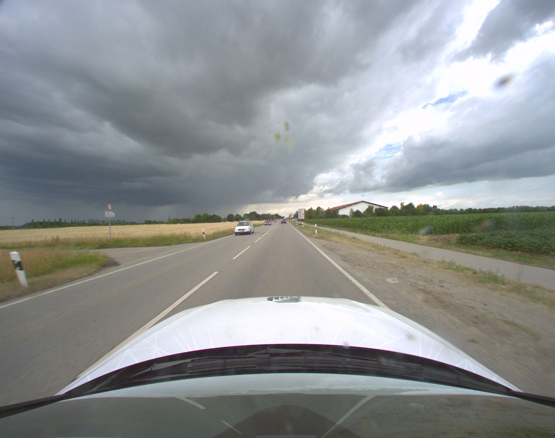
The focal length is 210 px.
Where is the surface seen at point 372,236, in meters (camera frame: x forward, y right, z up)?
(17.99, 7.92, -1.62)

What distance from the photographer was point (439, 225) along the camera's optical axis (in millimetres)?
16588

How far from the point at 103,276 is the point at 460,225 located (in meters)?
22.5

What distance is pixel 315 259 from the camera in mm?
7821

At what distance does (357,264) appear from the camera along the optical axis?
22.4ft

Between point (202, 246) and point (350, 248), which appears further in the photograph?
point (202, 246)

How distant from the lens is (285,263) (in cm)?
705

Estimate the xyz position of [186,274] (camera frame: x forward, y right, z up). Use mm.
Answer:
(6081, -2787, -1627)

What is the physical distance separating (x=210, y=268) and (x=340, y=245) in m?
7.08

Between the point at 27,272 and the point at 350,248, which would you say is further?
the point at 350,248

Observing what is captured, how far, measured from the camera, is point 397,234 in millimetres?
16251

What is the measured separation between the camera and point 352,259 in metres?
7.72

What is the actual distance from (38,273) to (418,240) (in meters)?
18.1

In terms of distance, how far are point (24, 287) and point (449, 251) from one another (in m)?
14.9

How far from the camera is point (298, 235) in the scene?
19.4m

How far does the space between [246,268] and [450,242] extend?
1265 cm

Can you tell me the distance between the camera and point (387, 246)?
10320mm

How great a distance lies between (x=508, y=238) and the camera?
8962mm

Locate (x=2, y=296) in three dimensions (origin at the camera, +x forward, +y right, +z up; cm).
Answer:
(462, -621, -172)

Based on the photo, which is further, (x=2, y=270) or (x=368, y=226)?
(x=368, y=226)

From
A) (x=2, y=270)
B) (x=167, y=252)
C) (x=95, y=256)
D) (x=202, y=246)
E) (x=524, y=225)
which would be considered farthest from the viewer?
(x=524, y=225)

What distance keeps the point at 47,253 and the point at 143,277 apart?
4.50 metres

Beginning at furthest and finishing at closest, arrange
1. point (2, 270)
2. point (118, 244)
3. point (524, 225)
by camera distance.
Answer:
point (524, 225) → point (118, 244) → point (2, 270)
